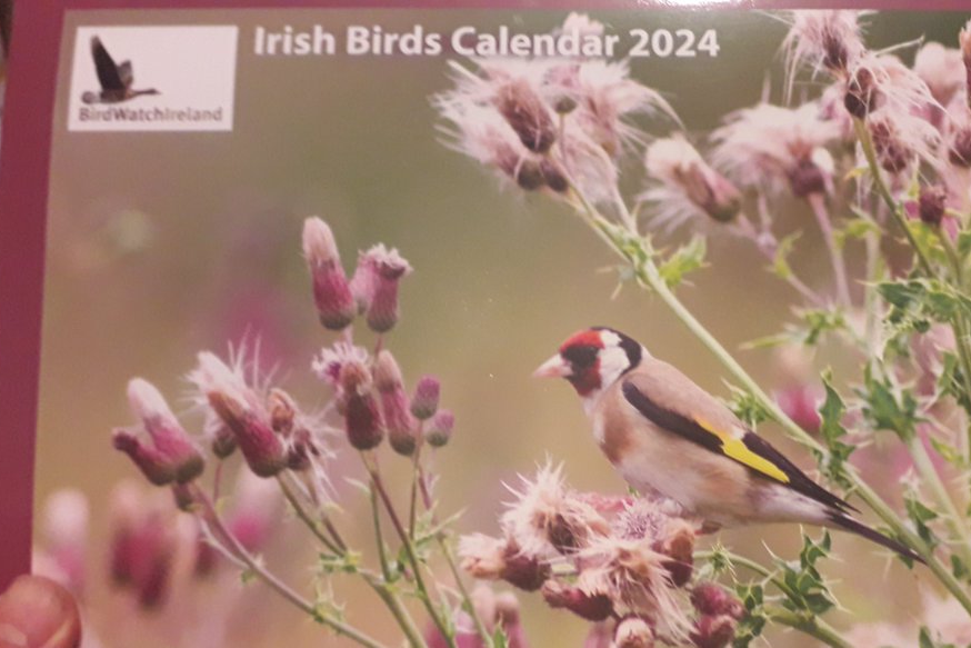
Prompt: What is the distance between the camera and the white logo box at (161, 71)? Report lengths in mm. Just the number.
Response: 320

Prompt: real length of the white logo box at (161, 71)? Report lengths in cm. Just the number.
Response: 4.1

